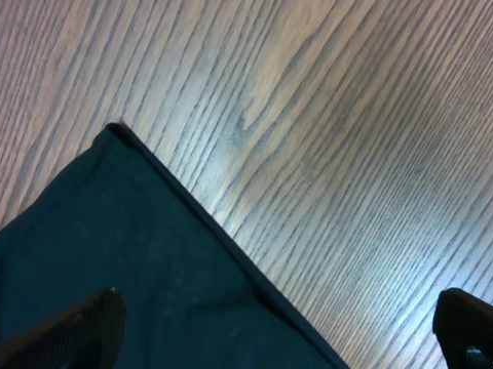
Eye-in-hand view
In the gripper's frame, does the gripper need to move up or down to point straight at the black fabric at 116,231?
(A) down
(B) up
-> A
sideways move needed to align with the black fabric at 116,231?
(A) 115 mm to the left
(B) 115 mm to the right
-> A
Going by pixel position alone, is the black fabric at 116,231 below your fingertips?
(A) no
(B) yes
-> A
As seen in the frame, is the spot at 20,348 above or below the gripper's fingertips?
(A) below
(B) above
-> A
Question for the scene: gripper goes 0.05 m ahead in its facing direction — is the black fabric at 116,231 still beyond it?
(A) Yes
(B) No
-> A
